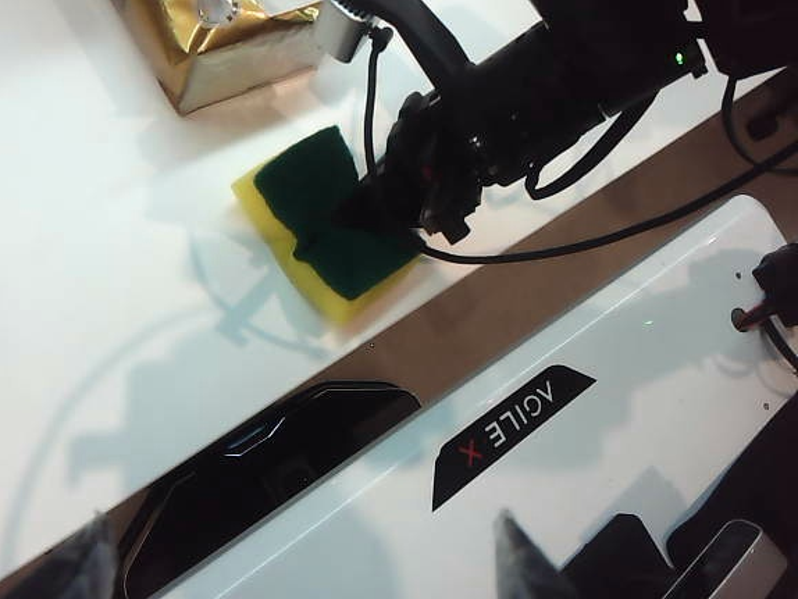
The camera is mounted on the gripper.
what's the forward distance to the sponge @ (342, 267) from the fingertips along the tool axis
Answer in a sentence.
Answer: The remaining forward travel before the fingers are even with the sponge @ (342, 267) is 9.6 inches.
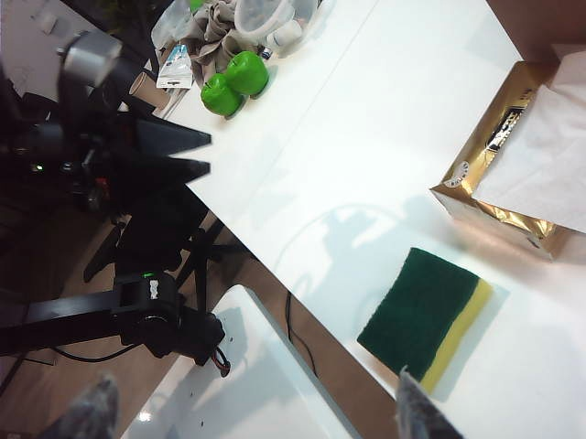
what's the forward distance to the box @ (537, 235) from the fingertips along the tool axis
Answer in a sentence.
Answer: The remaining forward travel before the fingers are even with the box @ (537, 235) is 7.1 inches.
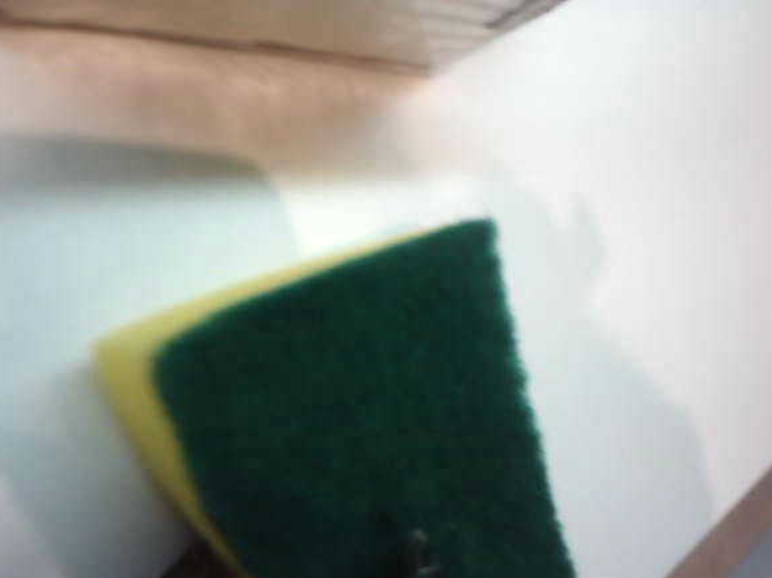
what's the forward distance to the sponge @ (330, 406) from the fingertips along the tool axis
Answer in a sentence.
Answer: The remaining forward travel before the fingers are even with the sponge @ (330, 406) is 0.9 inches.
